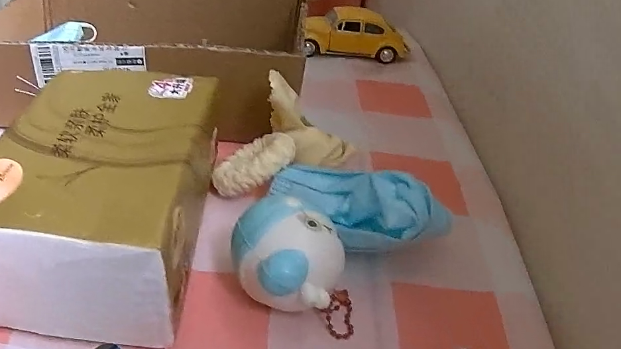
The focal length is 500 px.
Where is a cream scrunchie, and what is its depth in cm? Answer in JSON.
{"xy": [257, 161], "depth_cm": 25.0}
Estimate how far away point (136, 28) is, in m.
0.37
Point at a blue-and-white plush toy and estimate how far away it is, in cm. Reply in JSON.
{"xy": [287, 251], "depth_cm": 18.6}
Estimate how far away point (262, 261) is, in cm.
18.8
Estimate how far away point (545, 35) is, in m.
0.25
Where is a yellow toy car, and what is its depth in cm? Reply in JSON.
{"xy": [345, 30], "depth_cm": 41.9}
